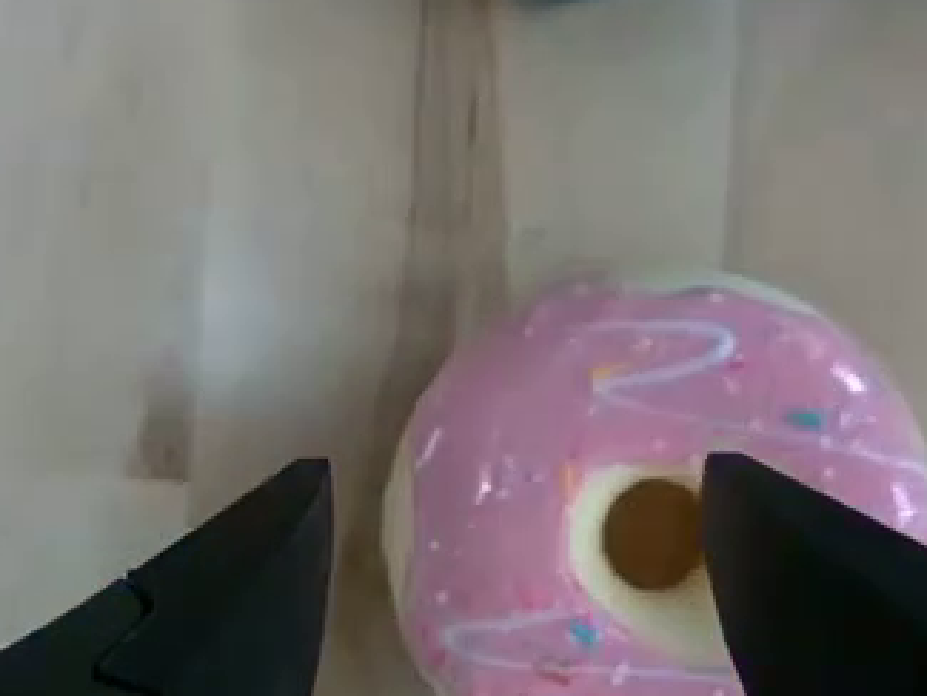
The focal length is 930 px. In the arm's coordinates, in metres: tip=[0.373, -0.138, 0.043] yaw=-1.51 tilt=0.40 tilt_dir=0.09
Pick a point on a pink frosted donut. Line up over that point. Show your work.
Pink frosted donut: at (668, 543)
Where the gripper would land: (529, 486)
Gap right in the image: about 0.021 m
Gap up in the image: about -0.009 m
Image right, in the arm's axes = (cos(yaw), sin(yaw)) = (cos(-1.51), sin(-1.51)) = (0.061, -0.998)
Image up, in the arm's axes = (-sin(yaw), cos(yaw)) = (0.998, 0.061)
Move = gap right * image right + gap up * image up = 0.021 * (0.061, -0.998) + (-0.009) * (0.998, 0.061) = (-0.008, -0.022) m
Goal = tip + move = (0.373, -0.138) + (-0.008, -0.022) = (0.365, -0.160) m
Distance to move = sqrt((-0.008)^2 + (-0.022)^2) = 0.023 m
Lined up before the move (within 0.02 m)? 0.023 >= 0.02, so no
